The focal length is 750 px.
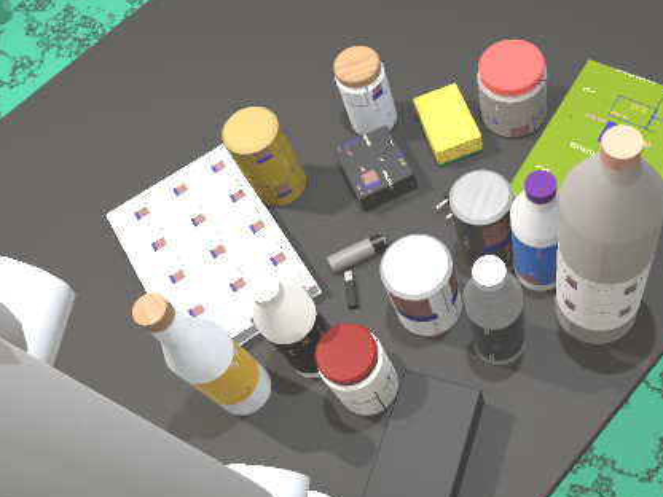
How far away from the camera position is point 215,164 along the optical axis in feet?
3.223

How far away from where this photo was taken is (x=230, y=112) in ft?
3.450

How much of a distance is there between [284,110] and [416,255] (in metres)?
0.368

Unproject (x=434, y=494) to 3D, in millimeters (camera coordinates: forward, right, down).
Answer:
(701, 98, 234)

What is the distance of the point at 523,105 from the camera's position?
86.2 centimetres

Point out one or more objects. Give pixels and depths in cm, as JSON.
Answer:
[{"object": "box", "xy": [423, 459], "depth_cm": 71.9}, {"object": "bottle", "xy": [494, 311], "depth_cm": 67.6}, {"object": "jar", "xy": [356, 368], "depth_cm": 71.0}, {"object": "can", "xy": [265, 155], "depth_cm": 86.6}]

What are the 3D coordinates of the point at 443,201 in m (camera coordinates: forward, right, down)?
(0.888, 0.135, -0.056)

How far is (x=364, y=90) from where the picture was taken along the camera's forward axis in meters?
0.890

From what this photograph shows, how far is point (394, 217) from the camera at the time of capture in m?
0.910

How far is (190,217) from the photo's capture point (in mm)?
953

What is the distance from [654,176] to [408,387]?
327 millimetres

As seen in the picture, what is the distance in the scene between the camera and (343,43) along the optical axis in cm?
106.1

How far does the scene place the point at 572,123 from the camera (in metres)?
0.843

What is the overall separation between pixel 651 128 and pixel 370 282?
0.368 metres
